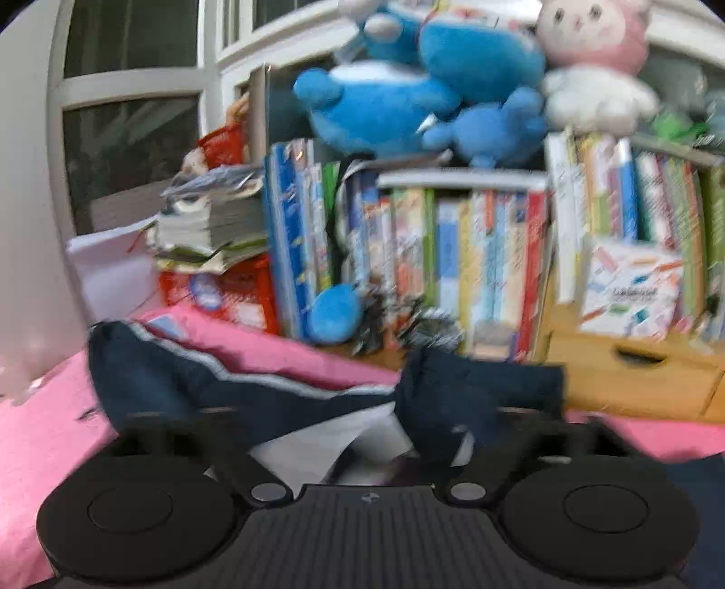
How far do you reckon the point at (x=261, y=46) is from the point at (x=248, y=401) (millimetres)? 735 mm
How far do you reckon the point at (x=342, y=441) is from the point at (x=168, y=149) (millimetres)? 727 mm
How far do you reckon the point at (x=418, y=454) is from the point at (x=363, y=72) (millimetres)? 427 mm
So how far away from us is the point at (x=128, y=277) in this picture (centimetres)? 56.9 cm
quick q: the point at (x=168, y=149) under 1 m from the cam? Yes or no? Yes
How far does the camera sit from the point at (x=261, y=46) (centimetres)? 56.0 cm
